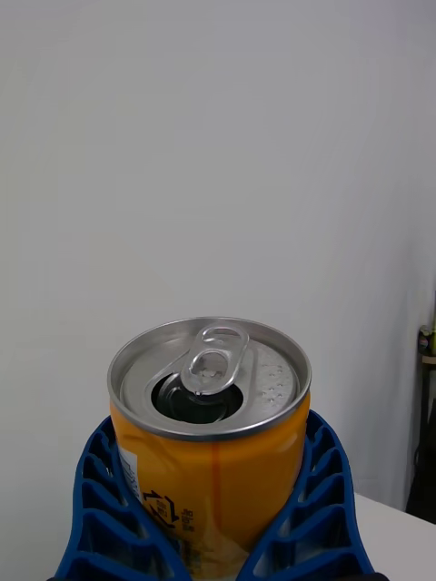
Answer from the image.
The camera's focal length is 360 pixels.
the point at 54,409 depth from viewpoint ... 20 centimetres
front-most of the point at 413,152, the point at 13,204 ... The point at 13,204
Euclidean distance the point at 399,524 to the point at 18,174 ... 68 centimetres
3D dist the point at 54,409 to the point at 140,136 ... 18 centimetres
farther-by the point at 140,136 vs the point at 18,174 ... 6 centimetres
